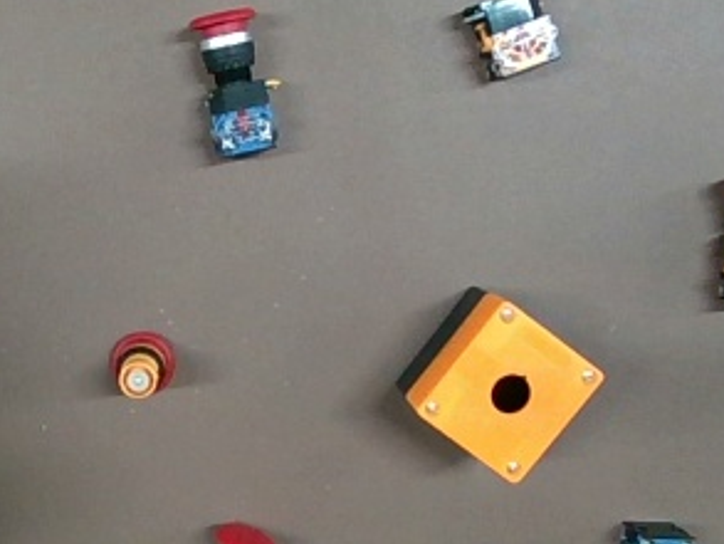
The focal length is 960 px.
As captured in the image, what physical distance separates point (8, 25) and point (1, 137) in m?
0.06

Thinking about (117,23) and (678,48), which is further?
(678,48)

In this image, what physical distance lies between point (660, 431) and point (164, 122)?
355mm

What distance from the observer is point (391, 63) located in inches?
22.15

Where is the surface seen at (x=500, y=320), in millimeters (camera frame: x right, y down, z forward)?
(71, 26, 528)

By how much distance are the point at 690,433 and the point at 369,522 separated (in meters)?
0.20

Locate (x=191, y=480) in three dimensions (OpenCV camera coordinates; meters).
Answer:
(-0.105, 0.128, 0.575)

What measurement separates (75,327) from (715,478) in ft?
1.33

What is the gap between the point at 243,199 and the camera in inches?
21.98

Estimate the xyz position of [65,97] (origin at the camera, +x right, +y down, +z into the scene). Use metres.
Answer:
(-0.170, -0.100, 0.534)

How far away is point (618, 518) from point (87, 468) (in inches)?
13.06

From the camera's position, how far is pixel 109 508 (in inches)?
22.38

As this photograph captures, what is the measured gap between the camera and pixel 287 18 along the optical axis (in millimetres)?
550

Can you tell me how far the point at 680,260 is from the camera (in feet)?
1.99

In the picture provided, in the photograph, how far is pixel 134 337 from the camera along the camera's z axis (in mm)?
552

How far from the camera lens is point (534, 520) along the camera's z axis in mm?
614

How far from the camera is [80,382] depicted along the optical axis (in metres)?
0.56

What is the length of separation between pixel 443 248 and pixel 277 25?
0.16m

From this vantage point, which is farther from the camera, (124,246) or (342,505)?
(342,505)

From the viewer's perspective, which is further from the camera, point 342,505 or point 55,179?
point 342,505

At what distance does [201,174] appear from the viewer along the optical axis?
0.55 m
